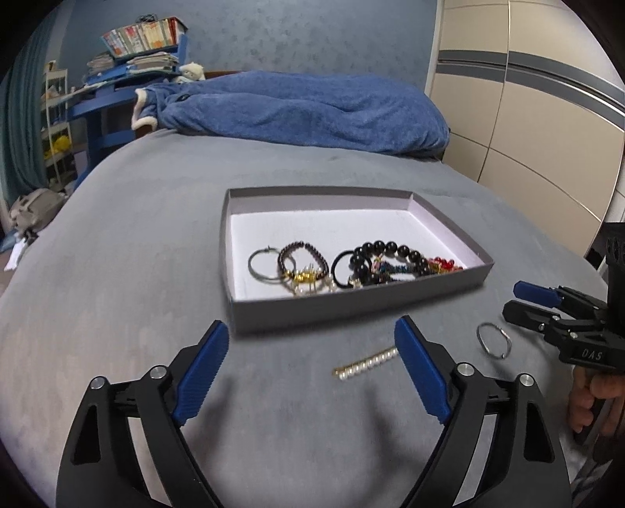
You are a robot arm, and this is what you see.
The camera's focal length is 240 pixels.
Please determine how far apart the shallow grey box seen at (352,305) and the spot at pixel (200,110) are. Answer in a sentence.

distance from the shallow grey box seen at (352,305) to the spot at pixel (200,110) is roughly 94.8 cm

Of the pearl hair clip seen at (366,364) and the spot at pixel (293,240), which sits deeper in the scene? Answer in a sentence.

Depth comparison of the pearl hair clip seen at (366,364) and the spot at pixel (293,240): the farther is the spot at pixel (293,240).

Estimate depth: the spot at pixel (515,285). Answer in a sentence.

In this image, the depth of the spot at pixel (515,285) is roughly 18.5 cm.

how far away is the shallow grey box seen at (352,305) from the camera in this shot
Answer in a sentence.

The photo places the shallow grey box seen at (352,305) at a depth of 17.6 cm.

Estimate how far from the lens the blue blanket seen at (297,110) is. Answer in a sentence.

From the viewpoint of this photo, the blue blanket seen at (297,110) is 82.6 cm away.

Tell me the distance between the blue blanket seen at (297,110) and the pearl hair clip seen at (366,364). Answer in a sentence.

The distance separating the blue blanket seen at (297,110) and the pearl hair clip seen at (366,364) is roughly 94.8 cm.

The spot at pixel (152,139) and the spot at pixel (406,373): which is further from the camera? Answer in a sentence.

Comparing the spot at pixel (406,373) and the spot at pixel (152,139), the more distant object is the spot at pixel (152,139).

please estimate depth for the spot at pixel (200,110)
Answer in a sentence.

The spot at pixel (200,110) has a depth from the camera of 73.2 cm.

